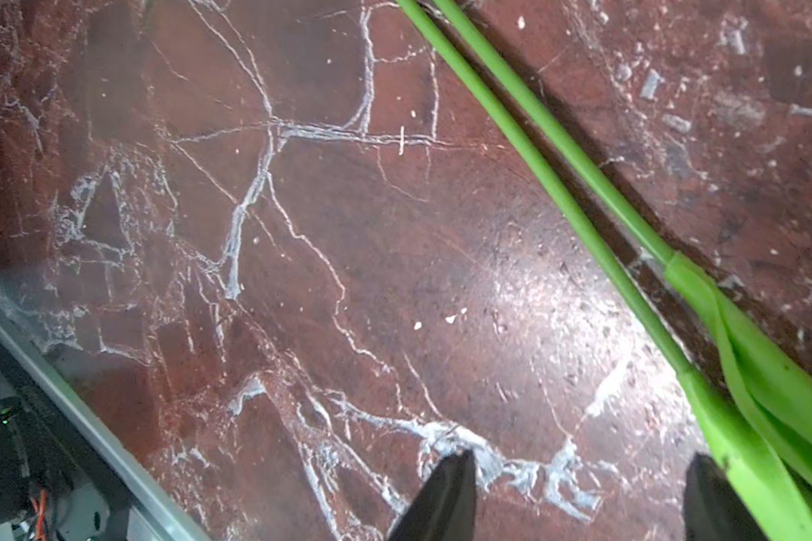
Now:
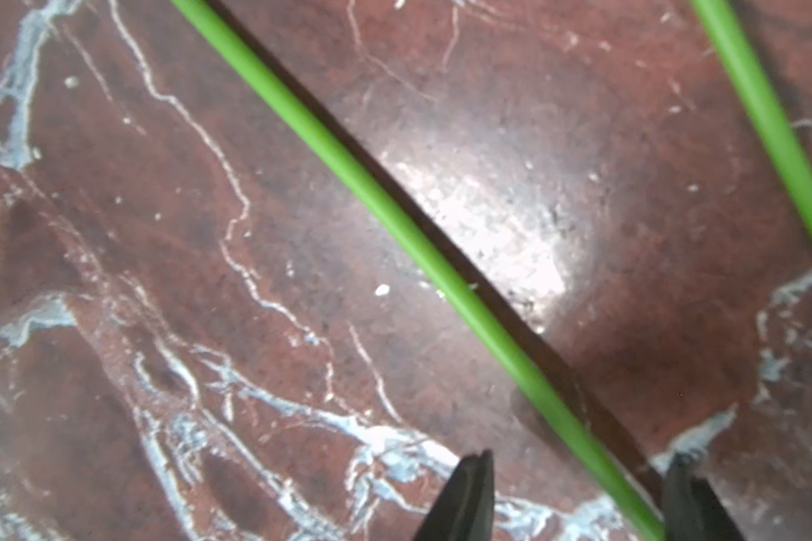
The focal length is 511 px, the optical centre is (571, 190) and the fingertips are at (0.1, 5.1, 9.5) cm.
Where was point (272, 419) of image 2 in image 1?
[372, 432]
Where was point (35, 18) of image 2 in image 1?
[239, 209]
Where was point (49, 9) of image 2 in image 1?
[245, 203]
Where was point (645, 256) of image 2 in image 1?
[548, 265]
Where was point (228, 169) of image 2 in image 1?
[333, 270]
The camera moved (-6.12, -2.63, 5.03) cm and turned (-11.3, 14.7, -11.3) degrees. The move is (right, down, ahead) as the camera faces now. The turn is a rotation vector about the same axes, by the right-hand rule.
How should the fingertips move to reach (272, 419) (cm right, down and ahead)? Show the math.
Match in image 1: (372, 432)
Lens distortion: small
Corrected for the turn = (372, 432) rotated by (11.3, -14.7, 11.3) degrees = (181, 286)
Shift in y = 286 - 419 = -133 px
Pixels from centre = 286 - 190 = 96 px
Depth = (focal length × move down - pixels from centre × move ahead) / shift = (511 × (-2.63) - 96 × 5.03) / (-133) = (-1343.93 - 482.88) / (-133) = -1826.81 / (-133) = 13.7 cm
Right of the camera ≈ -8.0 cm
Down from the camera ≈ 5.7 cm
Offset = (right, down, depth) - fingertips = (-8.0, 5.7, 13.7) - (0.1, 5.1, 9.5) = (-8.1, 0.6, 4.2) cm
Would the fingertips close on that exact spot? no
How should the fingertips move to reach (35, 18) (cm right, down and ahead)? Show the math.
Match in image 1: (239, 209)
Lens distortion: small
Corrected for the turn = (239, 209) rotated by (11.3, -14.7, 11.3) degrees = (10, -1)
Shift in x = 10 - 35 = -25 px
Pixels from centre = 10 - 571 = -561 px
Depth = (focal length × move right - pixels from centre × move ahead) / shift = (511 × (-6.12) - (-561) × 5.03) / (-25) = (-3127.32 - (-2821.83)) / (-25) = -305.49 / (-25) = 12.2 cm
Right of the camera ≈ -12.8 cm
Down from the camera ≈ -3.8 cm
Offset = (right, down, depth) - fingertips = (-12.8, -3.8, 12.2) - (0.1, 5.1, 9.5) = (-12.9, -8.9, 2.7) cm
Would the fingertips close on that exact spot? no
